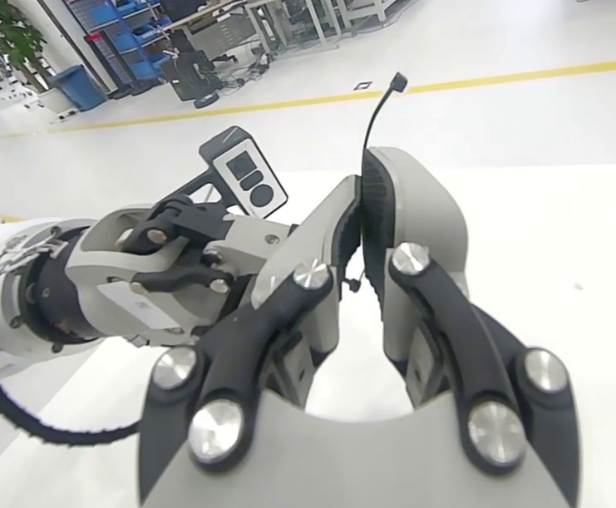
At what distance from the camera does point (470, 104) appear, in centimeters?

182.8 cm

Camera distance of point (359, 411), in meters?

0.346 m

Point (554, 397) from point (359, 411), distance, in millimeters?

298 mm

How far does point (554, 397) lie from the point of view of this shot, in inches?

2.6 in

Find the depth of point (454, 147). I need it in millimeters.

1641 mm

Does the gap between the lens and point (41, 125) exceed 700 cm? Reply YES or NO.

NO

